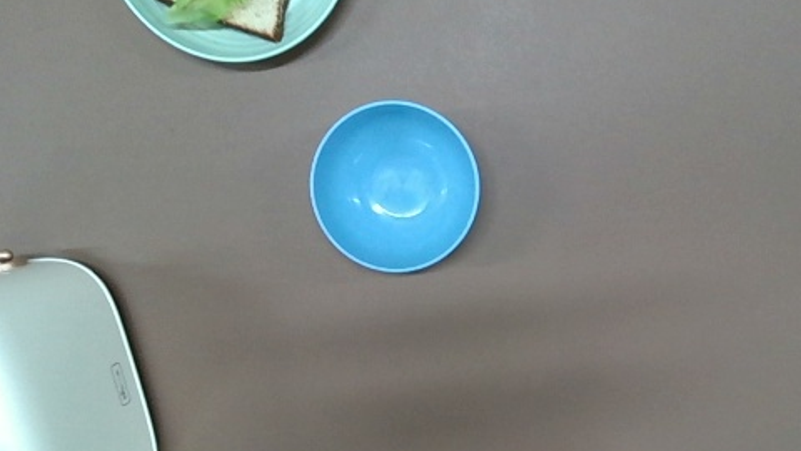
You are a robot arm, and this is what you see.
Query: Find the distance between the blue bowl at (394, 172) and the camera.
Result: 55 cm
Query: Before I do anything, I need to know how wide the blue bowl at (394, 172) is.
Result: 13 cm
